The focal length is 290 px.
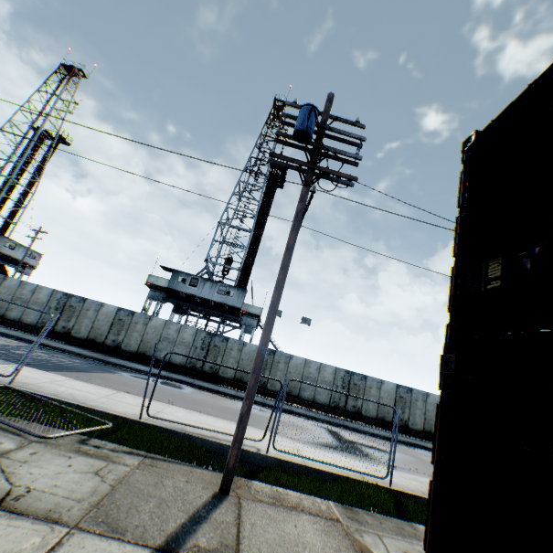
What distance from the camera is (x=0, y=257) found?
36.7 m

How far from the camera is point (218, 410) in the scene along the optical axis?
13.6 m

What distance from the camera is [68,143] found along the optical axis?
43.9 meters

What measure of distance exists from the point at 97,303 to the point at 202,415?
1573cm

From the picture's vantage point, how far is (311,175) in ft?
24.3

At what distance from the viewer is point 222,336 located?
22.3m

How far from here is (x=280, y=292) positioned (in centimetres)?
654

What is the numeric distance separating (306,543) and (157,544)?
7.55 ft

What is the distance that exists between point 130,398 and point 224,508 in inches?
282

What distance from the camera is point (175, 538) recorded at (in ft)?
12.8

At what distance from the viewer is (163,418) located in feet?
28.1

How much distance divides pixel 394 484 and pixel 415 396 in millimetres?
15700

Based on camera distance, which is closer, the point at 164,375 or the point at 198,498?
the point at 198,498

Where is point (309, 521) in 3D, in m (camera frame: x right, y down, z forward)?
(0.59, 4.41, 5.30)

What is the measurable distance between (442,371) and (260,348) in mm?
3783

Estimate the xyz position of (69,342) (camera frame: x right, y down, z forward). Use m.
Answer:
(-14.86, 4.72, 21.10)

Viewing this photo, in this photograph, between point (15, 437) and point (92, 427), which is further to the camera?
point (92, 427)

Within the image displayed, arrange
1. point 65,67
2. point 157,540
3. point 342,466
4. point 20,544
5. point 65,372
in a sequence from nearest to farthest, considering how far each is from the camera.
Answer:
1. point 20,544
2. point 157,540
3. point 342,466
4. point 65,372
5. point 65,67

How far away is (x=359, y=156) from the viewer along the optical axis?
7627mm

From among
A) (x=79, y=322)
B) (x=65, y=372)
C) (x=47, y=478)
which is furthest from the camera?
(x=79, y=322)

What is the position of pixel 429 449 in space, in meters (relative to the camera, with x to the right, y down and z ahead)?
(9.81, 11.11, 18.84)

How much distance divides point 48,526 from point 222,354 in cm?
1871

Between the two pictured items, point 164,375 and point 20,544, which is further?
point 164,375
